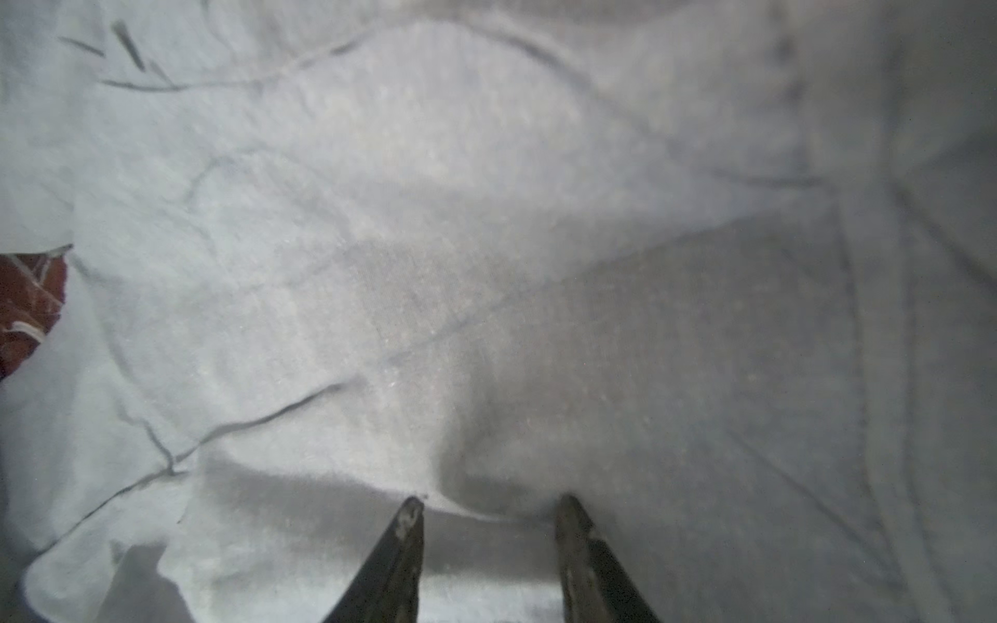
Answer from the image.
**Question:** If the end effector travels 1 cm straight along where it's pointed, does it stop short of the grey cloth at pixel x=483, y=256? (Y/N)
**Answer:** Y

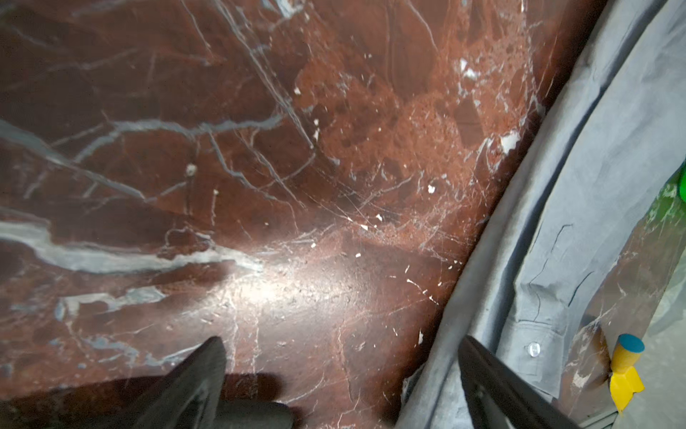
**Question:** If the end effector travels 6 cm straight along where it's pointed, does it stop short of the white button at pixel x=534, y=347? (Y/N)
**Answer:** Y

